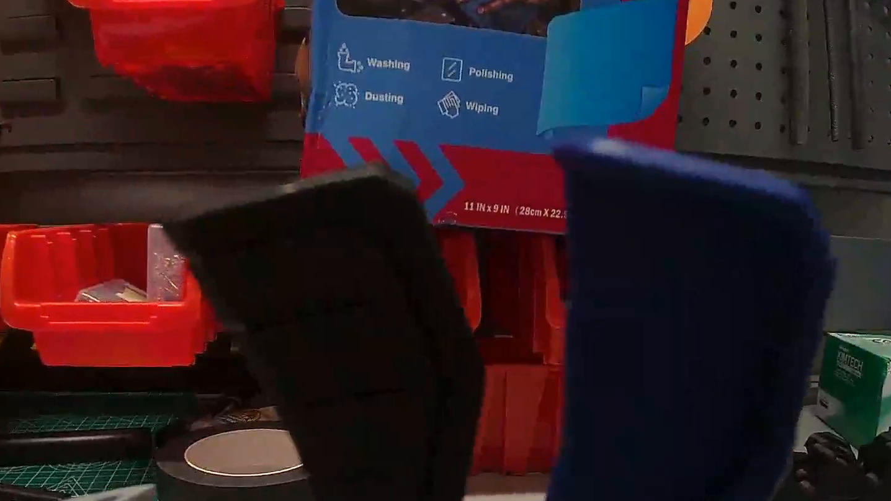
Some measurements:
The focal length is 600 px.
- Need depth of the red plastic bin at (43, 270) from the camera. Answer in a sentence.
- I'd say 12.5 inches.
